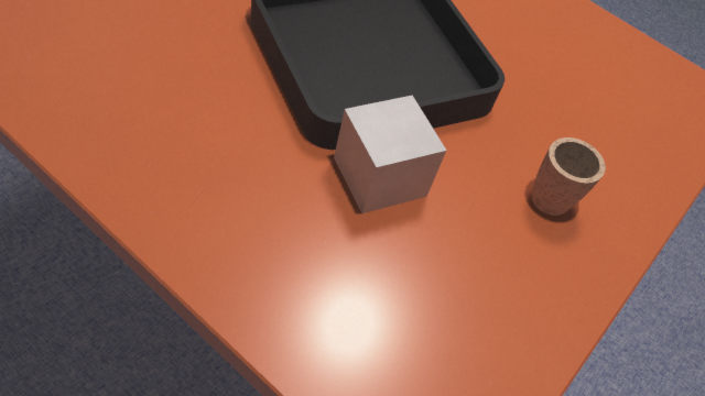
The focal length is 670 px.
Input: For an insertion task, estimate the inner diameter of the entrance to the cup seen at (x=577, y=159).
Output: 0.04 meters
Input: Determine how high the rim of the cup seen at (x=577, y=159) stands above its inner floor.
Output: 0.05 meters
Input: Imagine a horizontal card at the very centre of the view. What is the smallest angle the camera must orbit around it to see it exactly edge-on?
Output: 53°
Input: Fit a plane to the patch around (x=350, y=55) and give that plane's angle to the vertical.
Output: 90°
